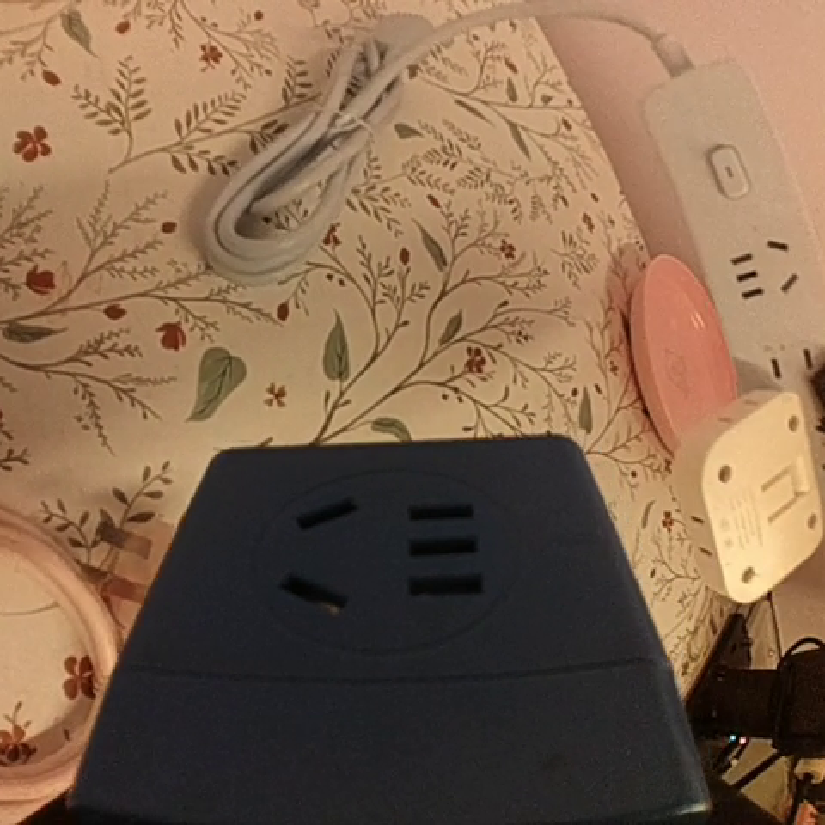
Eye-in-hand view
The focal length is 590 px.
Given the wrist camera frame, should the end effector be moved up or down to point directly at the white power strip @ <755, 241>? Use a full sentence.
In image space, the end effector points at the white power strip @ <755, 241> after moving up.
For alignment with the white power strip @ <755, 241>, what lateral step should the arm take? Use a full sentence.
The off-center distance of the white power strip @ <755, 241> from the gripper centerline is 0.121 m to the right.
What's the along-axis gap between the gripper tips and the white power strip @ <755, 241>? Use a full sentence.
Along the gripper's pointing direction, the white power strip @ <755, 241> lies ahead of the fingertips by 0.116 m.
